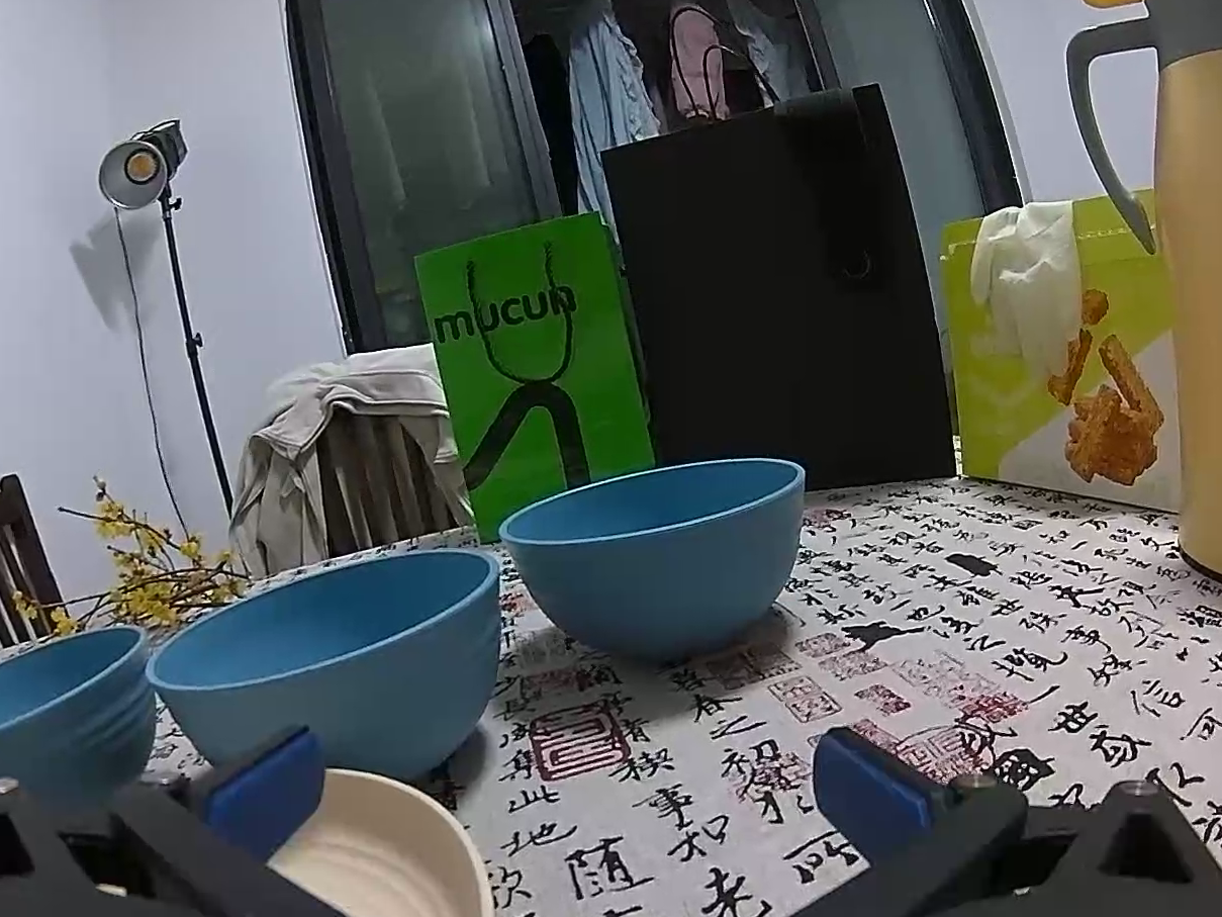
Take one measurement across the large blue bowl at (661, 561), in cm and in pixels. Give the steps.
Actual size ≈ 12.2 cm
Edge pixels: (527, 586), (798, 541)
Size in pixels = √((798 - 527)² + (586 - 541)²) = 275 px
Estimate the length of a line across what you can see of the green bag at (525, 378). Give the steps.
Actual size ≈ 17.1 cm
Edge pixels: (447, 397), (632, 353)
Size in pixels = √((632 - 447)² + (397 - 353)²) = 190 px
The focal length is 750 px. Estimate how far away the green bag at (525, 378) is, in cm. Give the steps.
Depth = focal length × actual size / size in pixels = 750 × 17.1 / 190 = 67.5 cm
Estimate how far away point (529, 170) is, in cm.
202.7
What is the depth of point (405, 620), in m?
0.35
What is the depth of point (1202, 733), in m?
0.18
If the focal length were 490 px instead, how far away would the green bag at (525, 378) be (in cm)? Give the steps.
Depth = focal length × actual size / size in pixels = 490 × 17.1 / 190 = 44.1 cm
